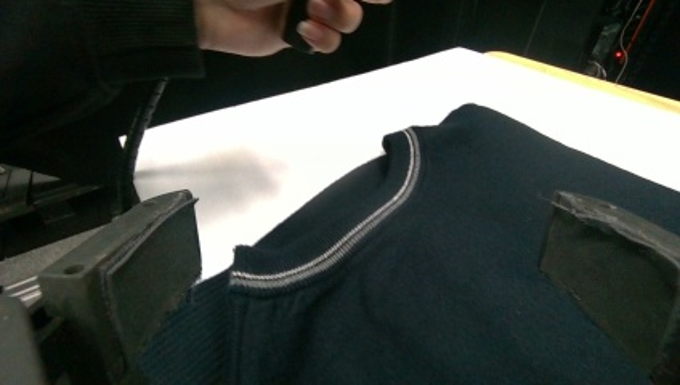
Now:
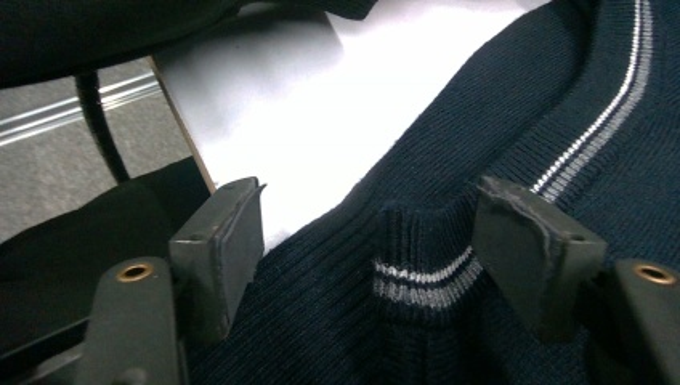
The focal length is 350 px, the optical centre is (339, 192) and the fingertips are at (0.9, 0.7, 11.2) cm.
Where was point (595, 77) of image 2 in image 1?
[382, 192]
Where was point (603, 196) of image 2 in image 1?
[367, 255]
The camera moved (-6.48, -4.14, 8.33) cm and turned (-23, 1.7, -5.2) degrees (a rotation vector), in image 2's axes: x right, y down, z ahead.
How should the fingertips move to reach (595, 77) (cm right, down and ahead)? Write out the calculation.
In image 1: (382, 192)
Lens distortion: small
With the camera's turn undone = (382, 192) rotated by (23, -1.7, 5.2) degrees = (381, 48)
Shift in x = 381 - 595 = -214 px
Pixels from centre = 381 - 339 = 42 px
Depth = (focal length · move right - pixels from centre · move ahead) / shift = (350 · (-6.48) - 42 · 8.33) / (-214) = (-2268 - 349.86) / (-214) = -2617.86 / (-214) = 12.2 cm
Right of the camera = (x - centre x) · depth / focal length = (595 - 339) · 12.2 / 350 = 8.9 cm
Down from the camera = (y - centre y) · depth / focal length = (77 - 192) · 12.2 / 350 = -4.0 cm
From the fingertips = (right, down, depth) - fingertips = (8.9, -4.0, 12.2) - (0.9, 0.7, 11.2) = (8.0, -4.7, 1.0) cm
Between the fingers? no
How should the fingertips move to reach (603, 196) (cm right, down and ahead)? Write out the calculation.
In image 1: (367, 255)
Lens distortion: small
With the camera's turn undone = (367, 255) rotated by (23, -1.7, 5.2) degrees = (357, 115)
Shift in x = 357 - 603 = -246 px
Pixels from centre = 357 - 339 = 18 px
Depth = (focal length · move right - pixels from centre · move ahead) / shift = (350 · (-6.48) - 18 · 8.33) / (-246) = (-2268 - 149.94) / (-246) = -2417.94 / (-246) = 9.8 cm
Right of the camera = (x - centre x) · depth / focal length = (603 - 339) · 9.8 / 350 = 7.4 cm
Down from the camera = (y - centre y) · depth / focal length = (196 - 192) · 9.8 / 350 = 0.1 cm
From the fingertips = (right, down, depth) - fingertips = (7.4, 0.1, 9.8) - (0.9, 0.7, 11.2) = (6.5, -0.6, -1.4) cm
Between the fingers? no
